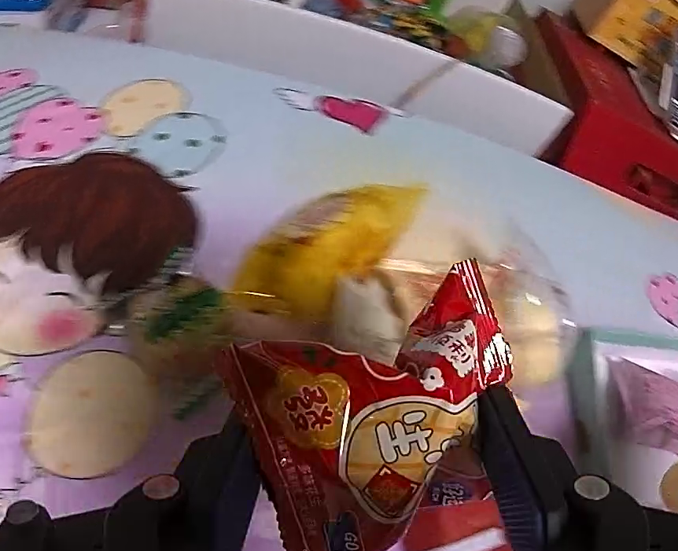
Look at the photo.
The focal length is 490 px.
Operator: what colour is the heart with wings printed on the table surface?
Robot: Pink
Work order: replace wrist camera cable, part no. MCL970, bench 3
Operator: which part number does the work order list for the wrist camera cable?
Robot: The part number listed is MCL970.
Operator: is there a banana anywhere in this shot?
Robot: No
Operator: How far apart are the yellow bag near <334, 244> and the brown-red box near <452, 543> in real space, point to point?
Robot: 0.152 meters
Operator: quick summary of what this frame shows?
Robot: A gripper with black fingers is at a red snack packet with Chinese lettering, over a cartoon-printed surface with other packaged items and boxes around.
